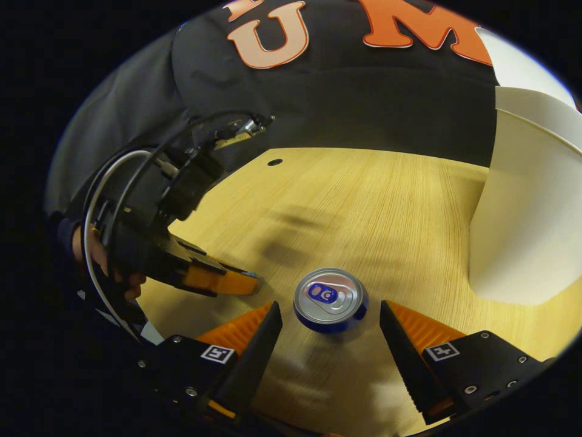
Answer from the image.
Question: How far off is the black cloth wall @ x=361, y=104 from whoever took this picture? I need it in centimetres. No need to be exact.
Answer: Maybe 41 centimetres.

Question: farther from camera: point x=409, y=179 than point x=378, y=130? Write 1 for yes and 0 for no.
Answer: 0

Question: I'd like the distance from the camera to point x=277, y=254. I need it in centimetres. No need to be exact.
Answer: Somewhere near 33 centimetres.

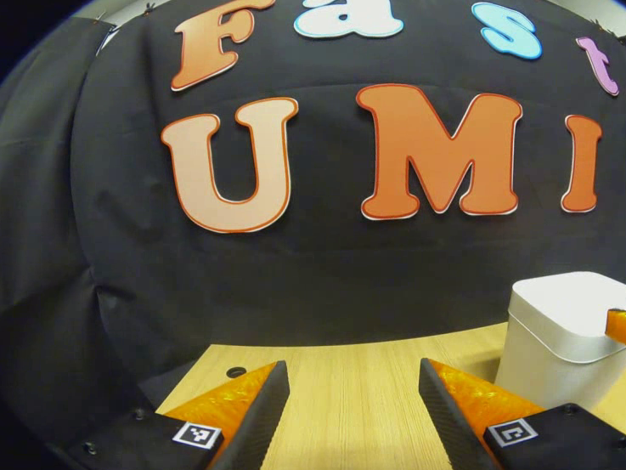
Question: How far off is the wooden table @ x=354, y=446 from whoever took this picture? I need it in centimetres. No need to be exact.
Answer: Maybe 26 centimetres.

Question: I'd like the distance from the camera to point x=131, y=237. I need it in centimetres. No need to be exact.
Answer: Somewhere near 46 centimetres.

